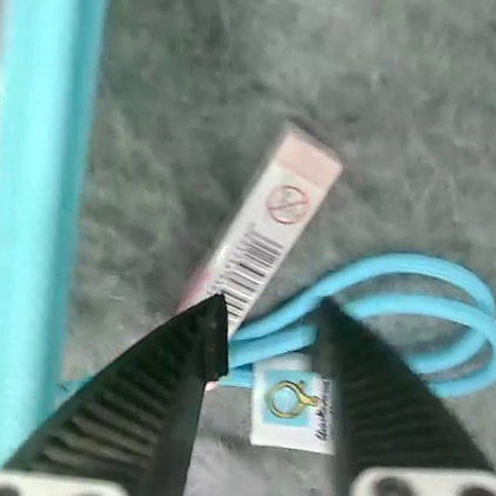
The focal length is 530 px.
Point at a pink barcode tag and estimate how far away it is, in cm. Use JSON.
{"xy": [258, 236], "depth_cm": 14.9}
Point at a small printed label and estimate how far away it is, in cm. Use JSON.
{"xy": [293, 402], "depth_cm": 16.6}
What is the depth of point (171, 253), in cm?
15.6
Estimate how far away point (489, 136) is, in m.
0.14
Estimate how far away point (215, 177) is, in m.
0.15
